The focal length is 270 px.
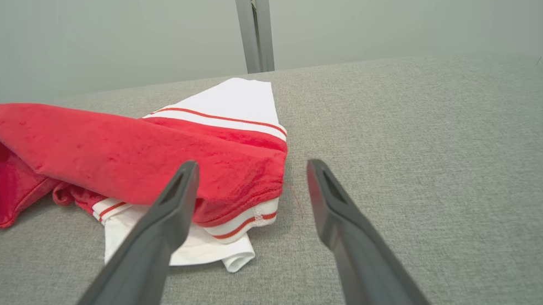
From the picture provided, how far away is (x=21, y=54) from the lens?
68.2 cm

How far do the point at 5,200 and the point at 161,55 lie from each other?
0.580m

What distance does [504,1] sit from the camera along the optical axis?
63.2 cm

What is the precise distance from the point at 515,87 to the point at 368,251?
0.366 metres

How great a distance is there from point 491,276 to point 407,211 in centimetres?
5.7

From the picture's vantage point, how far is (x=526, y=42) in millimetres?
690

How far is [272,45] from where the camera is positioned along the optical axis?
0.694 meters

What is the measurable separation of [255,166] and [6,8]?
892mm

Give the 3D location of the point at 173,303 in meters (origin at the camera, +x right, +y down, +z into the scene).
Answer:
(-0.061, 0.095, 0.165)

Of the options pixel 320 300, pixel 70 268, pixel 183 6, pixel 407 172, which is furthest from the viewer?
pixel 183 6

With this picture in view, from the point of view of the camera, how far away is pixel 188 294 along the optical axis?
0.553 feet

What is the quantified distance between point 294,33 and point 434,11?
32.1cm

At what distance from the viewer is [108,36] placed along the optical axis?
2.171 ft

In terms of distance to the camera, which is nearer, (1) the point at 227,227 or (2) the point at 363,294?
(2) the point at 363,294

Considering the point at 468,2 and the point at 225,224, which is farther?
the point at 468,2

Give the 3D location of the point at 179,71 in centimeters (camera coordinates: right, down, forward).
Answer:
(-25.5, -22.6, 72.6)

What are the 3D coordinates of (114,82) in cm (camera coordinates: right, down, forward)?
(-45.6, -20.4, 74.3)

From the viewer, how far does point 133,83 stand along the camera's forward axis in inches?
29.37

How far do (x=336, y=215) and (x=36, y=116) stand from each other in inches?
10.20

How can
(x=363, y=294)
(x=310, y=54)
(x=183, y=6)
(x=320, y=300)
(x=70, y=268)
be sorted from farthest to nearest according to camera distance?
1. (x=310, y=54)
2. (x=183, y=6)
3. (x=70, y=268)
4. (x=320, y=300)
5. (x=363, y=294)

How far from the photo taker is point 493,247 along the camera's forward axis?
180 millimetres

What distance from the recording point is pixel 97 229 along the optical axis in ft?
0.677

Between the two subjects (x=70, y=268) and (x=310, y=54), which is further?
(x=310, y=54)
